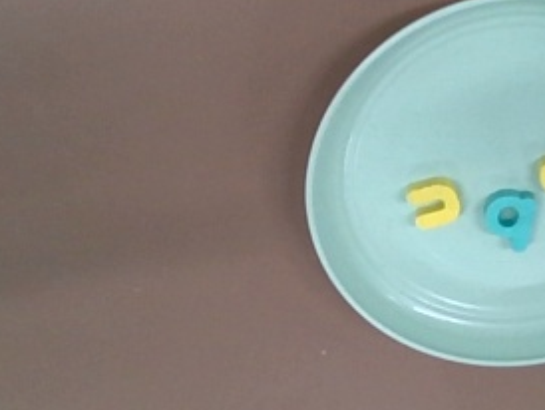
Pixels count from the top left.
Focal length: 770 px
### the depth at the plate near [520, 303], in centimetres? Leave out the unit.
39.5

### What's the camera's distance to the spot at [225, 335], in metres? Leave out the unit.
0.445

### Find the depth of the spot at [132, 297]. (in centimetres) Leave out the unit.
44.1

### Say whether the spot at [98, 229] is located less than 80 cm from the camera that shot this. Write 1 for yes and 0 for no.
1

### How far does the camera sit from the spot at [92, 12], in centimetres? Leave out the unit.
36.1

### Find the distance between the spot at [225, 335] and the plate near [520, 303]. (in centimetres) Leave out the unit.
16.5

